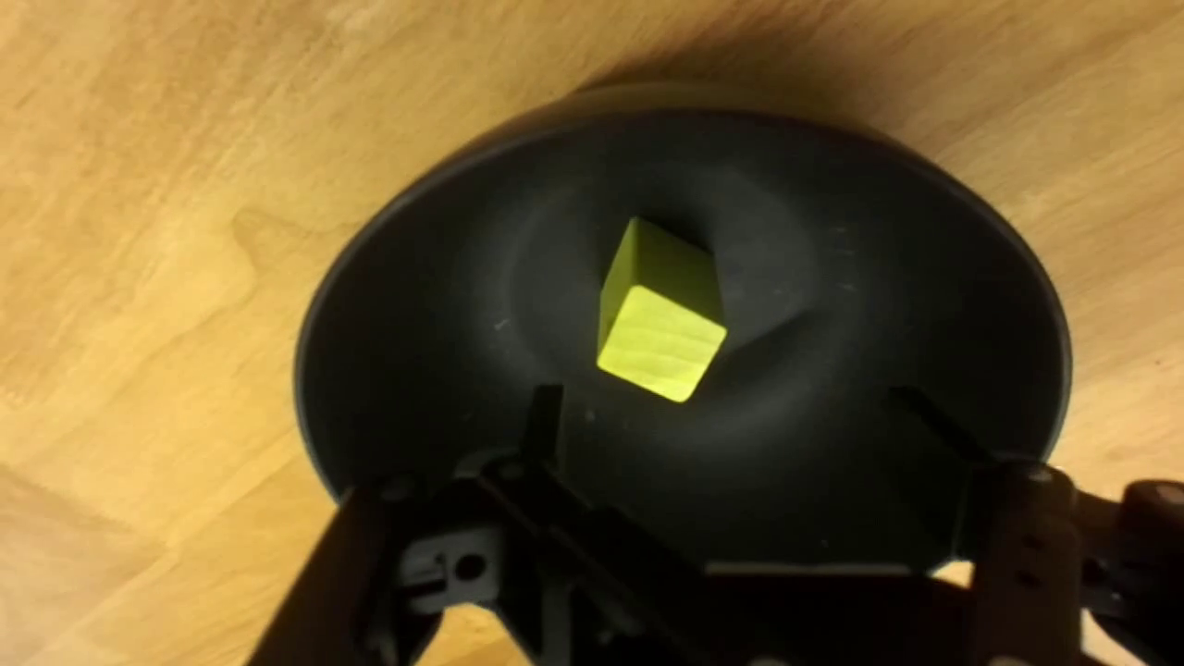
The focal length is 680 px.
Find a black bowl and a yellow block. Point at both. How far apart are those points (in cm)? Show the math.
Black bowl: pixel (487, 274), depth ≈ 19.8 cm
Yellow block: pixel (663, 331), depth ≈ 17.0 cm
Offset in the image plane ≈ 5.2 cm
Depth offset = 19.8 − 17.0 = 2.8 cm
Straight-line distance = √(offset in the image plane² + depth offset²) = √(5.2² + 2.8²) = 5.9 cm
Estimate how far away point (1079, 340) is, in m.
0.216
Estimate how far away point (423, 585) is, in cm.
11.2
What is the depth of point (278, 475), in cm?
27.5
